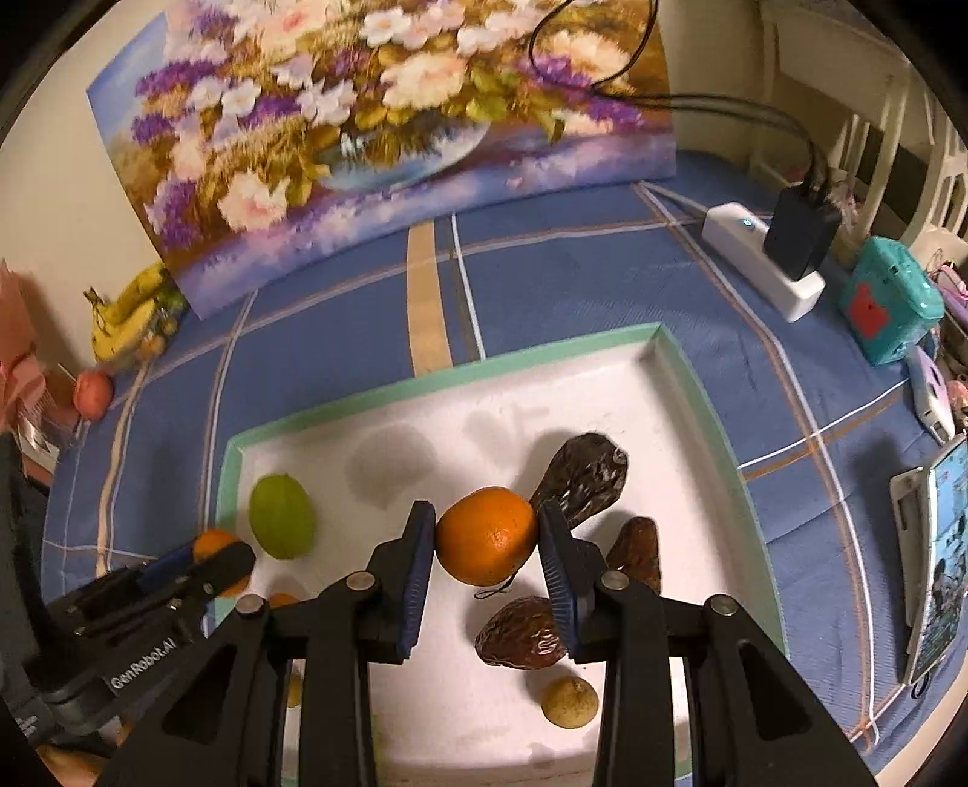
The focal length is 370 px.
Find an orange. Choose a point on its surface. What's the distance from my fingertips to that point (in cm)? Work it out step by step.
Where the fingertips would meet: at (485, 518), depth ≈ 12.9 cm
Orange: at (485, 536), depth ≈ 10.1 cm
Forward = object depth - fingertip depth = 10.1 - 12.9 = -2.8 cm
Right of the fingertips ≈ 0.0 cm
Down from the fingertips ≈ -0.2 cm
Distance = √(forward² + right² + down²) = √((-2.8)² + 0.0² + (-0.2)²) = 2.8 cm
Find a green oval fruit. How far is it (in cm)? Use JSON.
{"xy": [280, 507], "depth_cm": 17.8}
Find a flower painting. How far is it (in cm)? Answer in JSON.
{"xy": [270, 135], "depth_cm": 23.0}
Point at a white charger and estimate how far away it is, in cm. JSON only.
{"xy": [734, 230], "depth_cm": 22.3}
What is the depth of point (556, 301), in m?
0.245
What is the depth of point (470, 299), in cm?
25.6
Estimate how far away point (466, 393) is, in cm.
21.7
